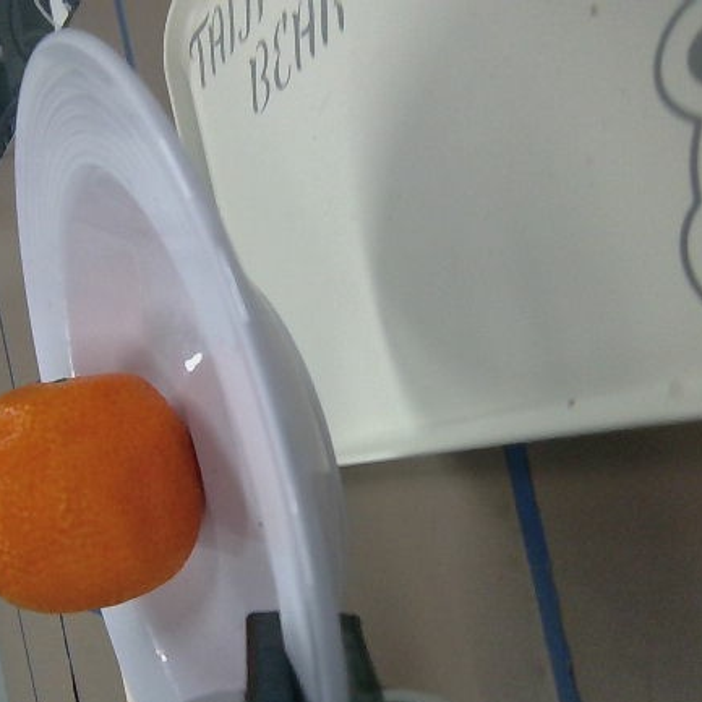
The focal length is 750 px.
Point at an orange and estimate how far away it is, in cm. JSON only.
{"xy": [81, 511], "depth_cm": 19.0}
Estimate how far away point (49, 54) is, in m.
0.187
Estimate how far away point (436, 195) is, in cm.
28.7
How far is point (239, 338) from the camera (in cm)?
12.3
